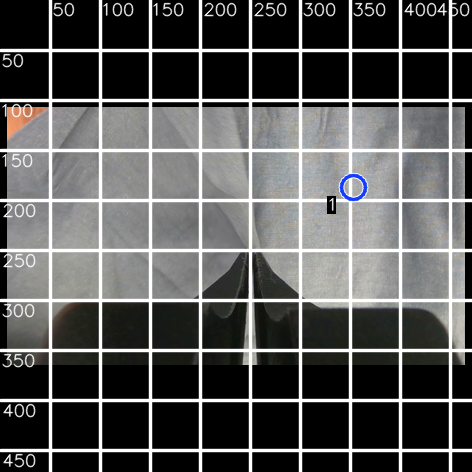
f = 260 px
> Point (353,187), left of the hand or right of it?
right
